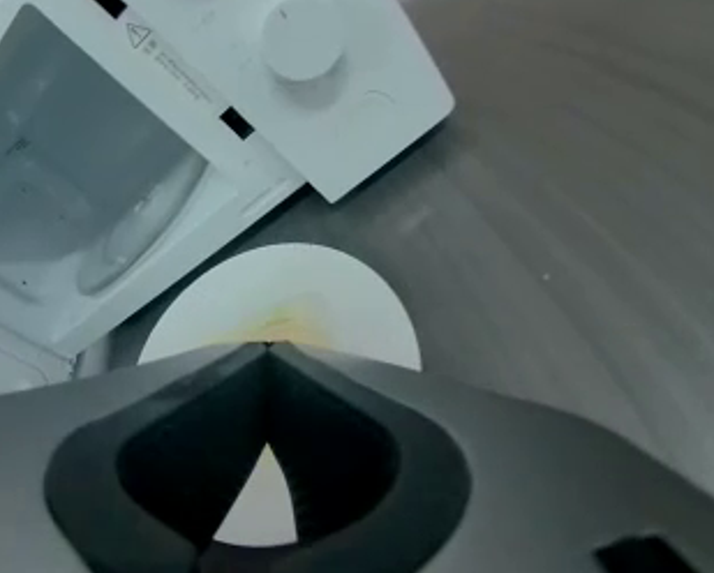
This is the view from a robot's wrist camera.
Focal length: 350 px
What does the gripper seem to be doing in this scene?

It seems to be handling a round, pale item next to an open appliance, perhaps to put it in or after taking it out.

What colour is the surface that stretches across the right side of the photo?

Grey

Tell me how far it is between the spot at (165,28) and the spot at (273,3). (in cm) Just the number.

5.6

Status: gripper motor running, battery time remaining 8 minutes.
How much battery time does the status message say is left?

8 minutes

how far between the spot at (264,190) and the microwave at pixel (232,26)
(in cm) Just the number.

12.4

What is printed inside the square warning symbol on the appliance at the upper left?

The warning symbol on the appliance is a triangle, not a square.

